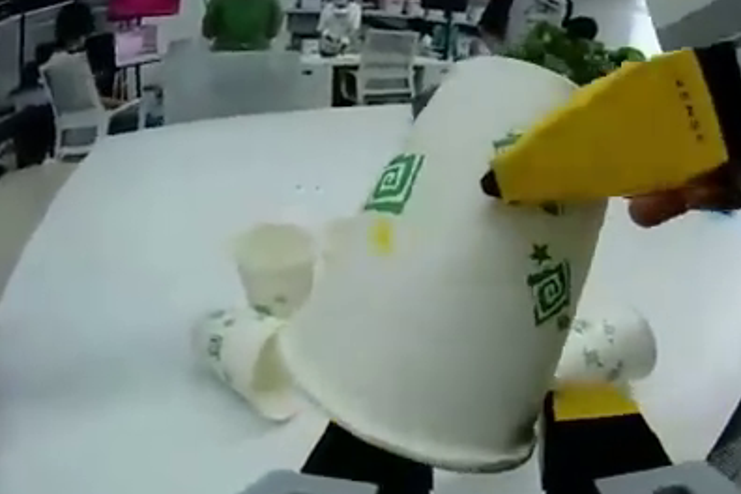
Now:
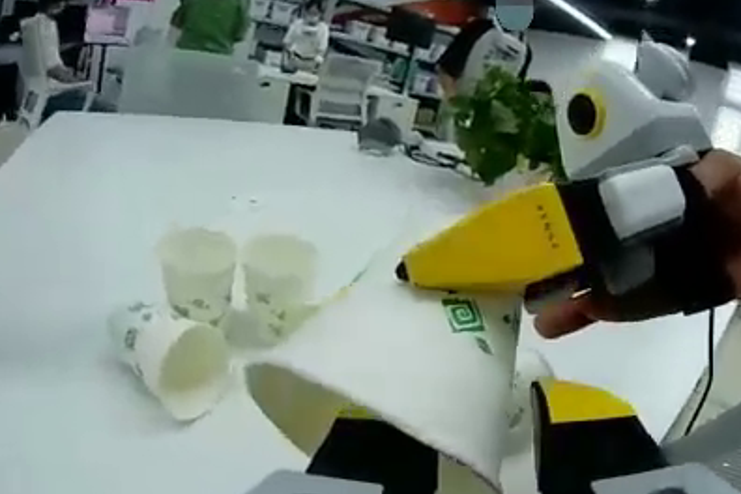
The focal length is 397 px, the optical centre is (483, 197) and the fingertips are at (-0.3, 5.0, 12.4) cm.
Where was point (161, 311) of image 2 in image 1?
[243, 314]
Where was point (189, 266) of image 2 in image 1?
[267, 263]
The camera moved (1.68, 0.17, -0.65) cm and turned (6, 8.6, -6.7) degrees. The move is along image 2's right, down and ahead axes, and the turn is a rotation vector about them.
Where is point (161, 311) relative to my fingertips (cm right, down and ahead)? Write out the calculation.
Same point in image 1: (243, 314)
Lens distortion: too large to triangulate
Depth by eye ≈ 20.6 cm
Right of the camera ≈ -23.1 cm
Down from the camera ≈ 8.2 cm
From the fingertips = (right, down, depth) − fingertips = (-23.1, 8.2, 20.6) − (-0.3, 5.0, 12.4) = (-22.8, 3.2, 8.2) cm
Between the fingers? no
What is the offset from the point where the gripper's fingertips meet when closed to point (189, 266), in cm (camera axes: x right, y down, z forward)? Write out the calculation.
Same point in image 1: (267, 263)
Lens distortion: too large to triangulate
Depth by eye ≈ 24.1 cm
Right of the camera ≈ -22.6 cm
Down from the camera ≈ 5.3 cm
From the fingertips = (right, down, depth) − fingertips = (-22.6, 5.3, 24.1) − (-0.3, 5.0, 12.4) = (-22.3, 0.3, 11.7) cm
Between the fingers? no
